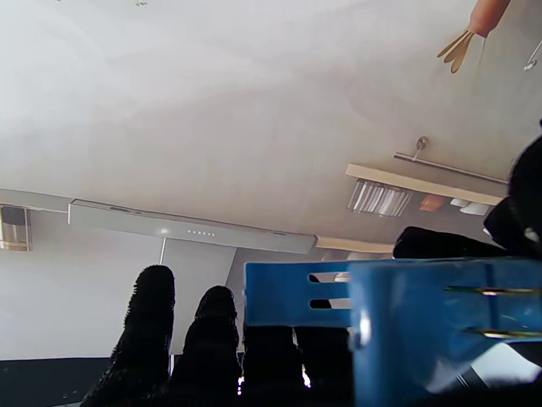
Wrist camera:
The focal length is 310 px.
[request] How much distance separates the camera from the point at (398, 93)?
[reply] ~63.8 cm
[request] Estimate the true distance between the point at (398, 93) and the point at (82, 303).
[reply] ~85.9 cm
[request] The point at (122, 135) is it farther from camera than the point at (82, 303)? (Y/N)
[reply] N
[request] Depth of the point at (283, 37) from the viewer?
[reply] ~53.9 cm
